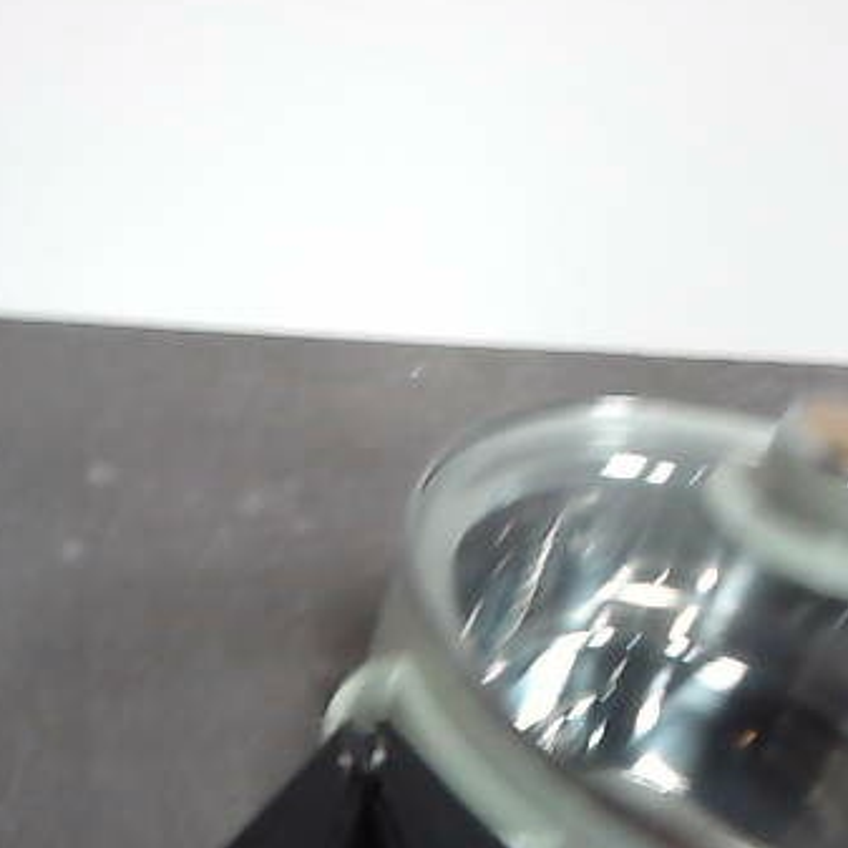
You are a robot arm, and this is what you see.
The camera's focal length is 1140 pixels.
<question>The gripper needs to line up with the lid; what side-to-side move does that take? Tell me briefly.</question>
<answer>5.7 inches right, approximately.</answer>
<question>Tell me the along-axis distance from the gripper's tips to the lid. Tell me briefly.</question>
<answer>Close to 11.0 inches.</answer>
